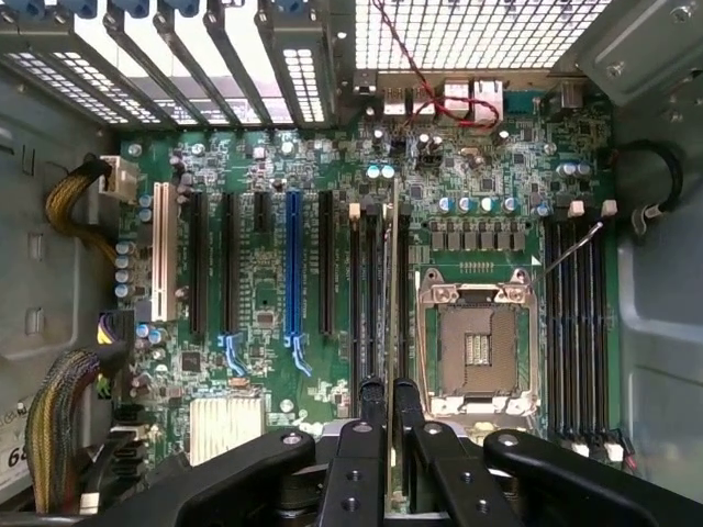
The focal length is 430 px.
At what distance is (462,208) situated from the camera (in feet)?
0.889

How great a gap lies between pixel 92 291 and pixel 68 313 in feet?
0.073

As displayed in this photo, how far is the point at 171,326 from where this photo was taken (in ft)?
0.912

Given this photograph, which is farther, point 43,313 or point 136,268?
point 136,268

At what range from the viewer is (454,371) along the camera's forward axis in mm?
273

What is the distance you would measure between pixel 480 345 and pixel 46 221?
10.21 inches

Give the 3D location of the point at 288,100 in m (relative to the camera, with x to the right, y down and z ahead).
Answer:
(-0.035, -0.093, 0.239)

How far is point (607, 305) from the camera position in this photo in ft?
0.898

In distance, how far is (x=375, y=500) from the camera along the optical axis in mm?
77

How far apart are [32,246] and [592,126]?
33.7cm

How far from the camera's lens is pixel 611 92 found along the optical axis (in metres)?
0.230

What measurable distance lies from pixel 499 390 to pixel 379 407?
0.169m

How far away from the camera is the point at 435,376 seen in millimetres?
273

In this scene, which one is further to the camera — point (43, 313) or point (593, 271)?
point (593, 271)

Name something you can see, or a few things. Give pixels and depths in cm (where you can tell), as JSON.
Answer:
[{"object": "CPU socket", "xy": [477, 346], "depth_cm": 27.4}, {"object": "motherboard", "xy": [264, 307], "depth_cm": 27.8}, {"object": "ram", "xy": [393, 286]}]

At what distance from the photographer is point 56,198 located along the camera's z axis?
0.695ft

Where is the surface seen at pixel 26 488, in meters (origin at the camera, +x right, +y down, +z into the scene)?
(-0.163, 0.111, 0.215)

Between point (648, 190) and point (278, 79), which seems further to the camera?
point (648, 190)
